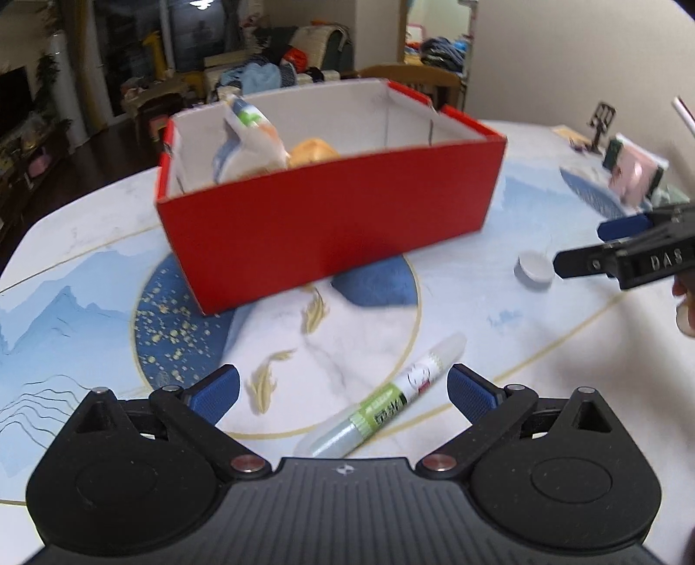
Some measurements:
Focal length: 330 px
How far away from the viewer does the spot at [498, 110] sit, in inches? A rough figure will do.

36 in

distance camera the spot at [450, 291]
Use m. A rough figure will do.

0.26 m

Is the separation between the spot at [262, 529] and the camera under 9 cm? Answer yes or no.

yes

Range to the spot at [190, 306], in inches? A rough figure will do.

10 in

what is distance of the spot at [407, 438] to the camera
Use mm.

182 mm

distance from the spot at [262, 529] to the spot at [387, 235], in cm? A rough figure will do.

24 cm

